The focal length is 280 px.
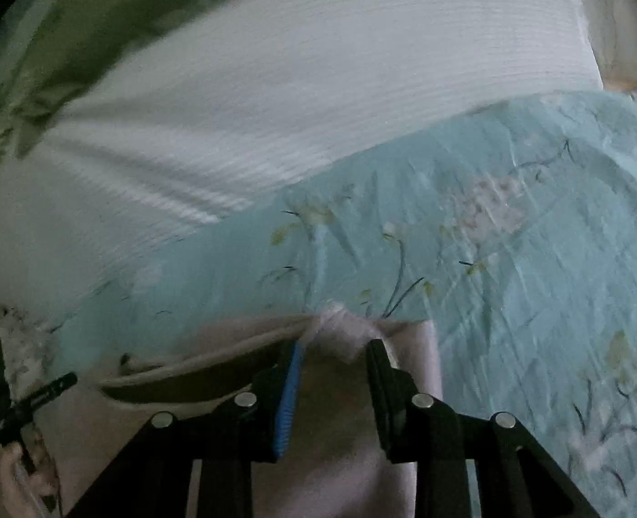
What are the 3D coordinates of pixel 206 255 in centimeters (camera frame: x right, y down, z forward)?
(-13.7, -0.6, 32.5)

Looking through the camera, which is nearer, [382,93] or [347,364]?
[347,364]

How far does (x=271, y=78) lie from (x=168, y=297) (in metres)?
0.29

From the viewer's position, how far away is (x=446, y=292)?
0.16m

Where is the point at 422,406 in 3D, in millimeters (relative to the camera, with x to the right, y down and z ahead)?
(31, 43, 71)

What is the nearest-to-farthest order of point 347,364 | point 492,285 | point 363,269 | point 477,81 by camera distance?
point 347,364 < point 492,285 < point 363,269 < point 477,81

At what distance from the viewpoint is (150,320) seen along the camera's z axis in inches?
11.98

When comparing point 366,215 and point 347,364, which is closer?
point 347,364

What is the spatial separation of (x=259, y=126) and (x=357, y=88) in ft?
0.42

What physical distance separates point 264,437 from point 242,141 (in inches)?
13.04

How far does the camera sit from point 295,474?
9.6cm

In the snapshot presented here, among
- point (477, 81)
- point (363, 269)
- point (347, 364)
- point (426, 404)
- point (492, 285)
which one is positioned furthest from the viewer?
point (477, 81)

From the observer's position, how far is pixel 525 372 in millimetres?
105

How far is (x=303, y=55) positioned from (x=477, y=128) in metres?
0.21

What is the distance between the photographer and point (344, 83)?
0.29 metres

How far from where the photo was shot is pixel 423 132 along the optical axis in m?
0.29

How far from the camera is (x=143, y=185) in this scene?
320 millimetres

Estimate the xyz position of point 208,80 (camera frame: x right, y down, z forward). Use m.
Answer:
(-0.134, -0.218, 0.273)

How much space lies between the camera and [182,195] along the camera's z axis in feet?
1.11

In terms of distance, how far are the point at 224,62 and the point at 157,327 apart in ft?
1.08

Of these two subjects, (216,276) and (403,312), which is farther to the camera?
(216,276)

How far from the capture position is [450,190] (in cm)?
21.4

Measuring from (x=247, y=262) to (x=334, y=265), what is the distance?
104mm
